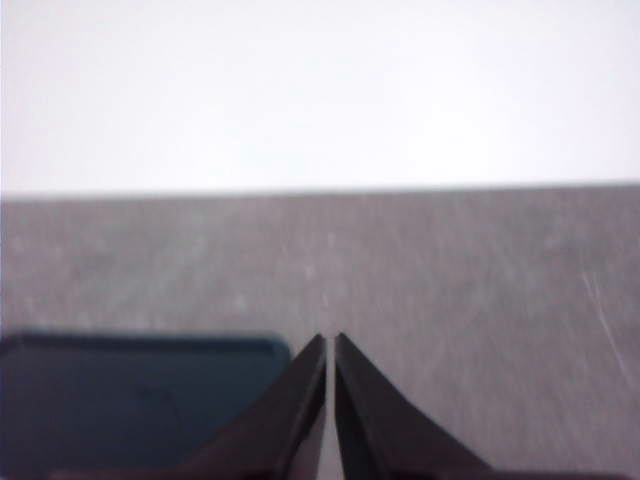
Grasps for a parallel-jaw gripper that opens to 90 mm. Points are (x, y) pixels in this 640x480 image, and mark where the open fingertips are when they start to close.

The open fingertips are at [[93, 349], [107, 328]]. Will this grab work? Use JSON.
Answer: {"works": true}

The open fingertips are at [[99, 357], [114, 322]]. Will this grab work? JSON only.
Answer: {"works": true}

